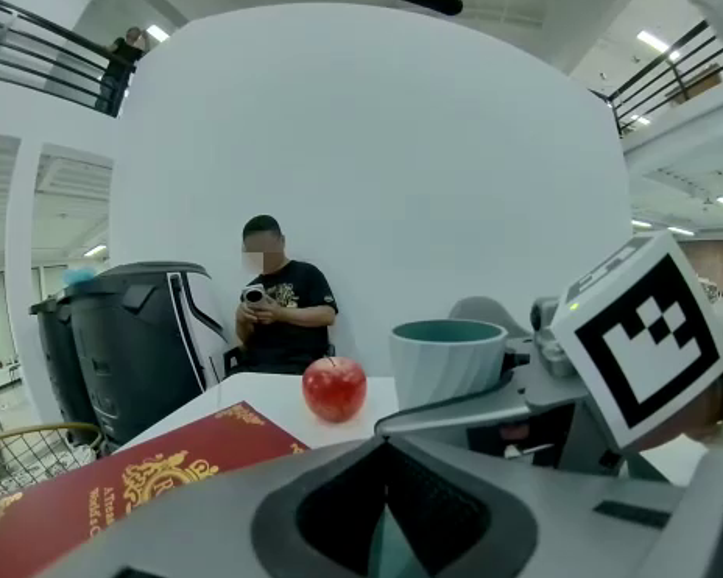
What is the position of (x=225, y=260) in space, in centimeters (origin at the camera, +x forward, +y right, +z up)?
(131.3, -80.4, 17.9)

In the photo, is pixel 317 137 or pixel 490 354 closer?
pixel 490 354

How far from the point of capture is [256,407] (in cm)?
30.3

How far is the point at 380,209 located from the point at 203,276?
0.967m

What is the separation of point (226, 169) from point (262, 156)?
256 mm

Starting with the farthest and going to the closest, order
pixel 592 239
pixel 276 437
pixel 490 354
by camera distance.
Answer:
pixel 592 239 > pixel 276 437 > pixel 490 354

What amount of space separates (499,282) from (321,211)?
0.965 meters

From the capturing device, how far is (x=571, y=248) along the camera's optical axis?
979 mm

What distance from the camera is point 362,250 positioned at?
3.845 feet

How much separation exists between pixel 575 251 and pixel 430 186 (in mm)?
848

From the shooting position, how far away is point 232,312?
1276 millimetres

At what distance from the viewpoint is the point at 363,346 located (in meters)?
1.206

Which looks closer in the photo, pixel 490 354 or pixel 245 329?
pixel 490 354

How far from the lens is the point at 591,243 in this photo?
95.2 centimetres

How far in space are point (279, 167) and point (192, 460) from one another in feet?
4.554

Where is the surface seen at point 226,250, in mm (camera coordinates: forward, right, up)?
(1309, -791, 242)

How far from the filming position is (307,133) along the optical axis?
1187 mm

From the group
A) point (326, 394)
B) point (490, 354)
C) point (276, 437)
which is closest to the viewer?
point (490, 354)

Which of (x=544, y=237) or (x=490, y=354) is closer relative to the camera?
(x=490, y=354)

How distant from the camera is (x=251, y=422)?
0.189 metres

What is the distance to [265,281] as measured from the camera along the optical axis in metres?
1.119

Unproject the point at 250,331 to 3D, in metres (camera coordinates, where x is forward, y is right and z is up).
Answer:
(1.021, -0.512, -0.183)

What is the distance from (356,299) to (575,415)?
113.3 cm
